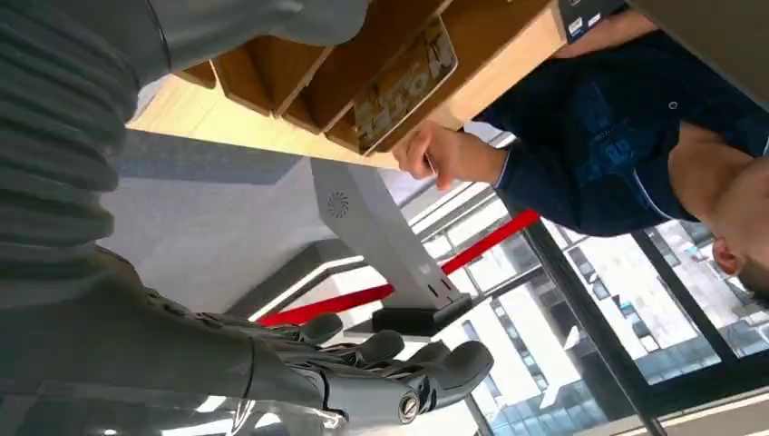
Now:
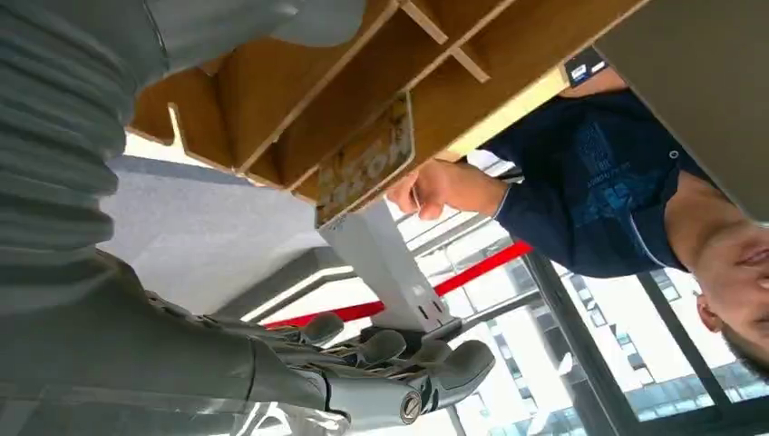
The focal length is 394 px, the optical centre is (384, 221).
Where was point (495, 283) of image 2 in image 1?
[498, 262]
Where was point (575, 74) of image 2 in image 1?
[572, 29]
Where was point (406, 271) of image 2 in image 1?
[413, 251]
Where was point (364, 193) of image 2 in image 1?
[408, 111]
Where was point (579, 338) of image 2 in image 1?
[586, 309]
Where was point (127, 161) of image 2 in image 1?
[124, 166]
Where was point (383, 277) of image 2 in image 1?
[390, 259]
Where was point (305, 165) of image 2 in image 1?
[340, 103]
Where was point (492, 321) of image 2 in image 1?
[496, 301]
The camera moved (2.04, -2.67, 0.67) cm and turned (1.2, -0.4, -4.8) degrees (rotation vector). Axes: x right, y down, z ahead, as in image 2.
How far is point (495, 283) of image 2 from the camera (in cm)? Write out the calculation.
Match in image 1: (498, 262)
Lens distortion: small
Corrected for the turn = (498, 262) rotated by (-1.2, 0.4, 4.8) degrees = (497, 280)
Disparity in y = 280 - 283 = -3 px, too small to triangulate
Depth ≈ 341.6 cm
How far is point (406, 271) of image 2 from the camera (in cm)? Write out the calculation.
Match in image 1: (413, 251)
Lens distortion: small
Corrected for the turn = (413, 251) rotated by (-1.2, 0.4, 4.8) degrees = (413, 262)
Disparity in y = 262 - 271 = -9 px, too small to triangulate
Depth ≈ 125.8 cm
